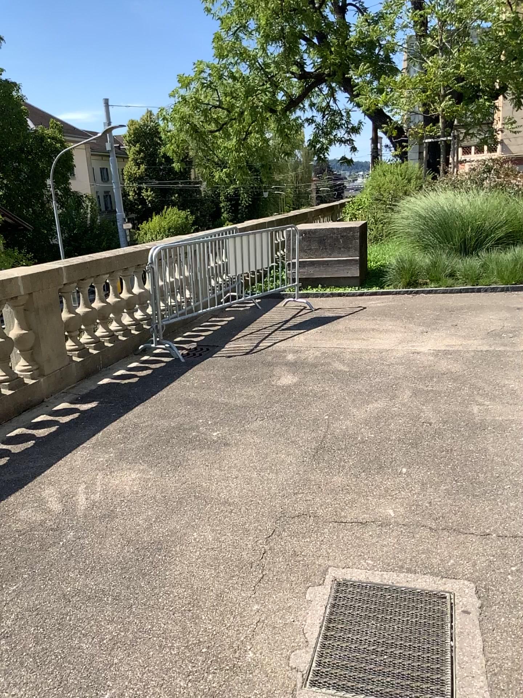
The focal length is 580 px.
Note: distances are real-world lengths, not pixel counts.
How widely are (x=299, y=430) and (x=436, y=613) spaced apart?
1838 mm

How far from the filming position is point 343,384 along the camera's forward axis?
4.69 m

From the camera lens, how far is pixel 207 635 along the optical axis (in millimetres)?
2098

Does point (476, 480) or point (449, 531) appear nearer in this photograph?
point (449, 531)

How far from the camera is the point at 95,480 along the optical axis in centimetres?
338

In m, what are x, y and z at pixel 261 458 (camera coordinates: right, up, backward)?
(0.01, -0.70, -3.50)

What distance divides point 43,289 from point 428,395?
3216 mm

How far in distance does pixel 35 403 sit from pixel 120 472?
68.5 inches

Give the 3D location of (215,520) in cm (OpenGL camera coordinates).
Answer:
(-22, -88, -284)

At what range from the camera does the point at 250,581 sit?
237 cm

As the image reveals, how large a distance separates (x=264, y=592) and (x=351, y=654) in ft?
1.50

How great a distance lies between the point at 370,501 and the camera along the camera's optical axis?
2873 mm

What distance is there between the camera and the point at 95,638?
213 cm

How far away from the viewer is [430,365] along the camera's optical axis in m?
4.91

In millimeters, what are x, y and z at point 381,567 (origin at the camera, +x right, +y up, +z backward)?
(493, -920, -2363)

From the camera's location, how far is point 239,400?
4.52 metres

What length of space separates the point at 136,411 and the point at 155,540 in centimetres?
183

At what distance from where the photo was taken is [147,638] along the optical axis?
2109 mm

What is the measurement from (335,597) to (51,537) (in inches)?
56.5
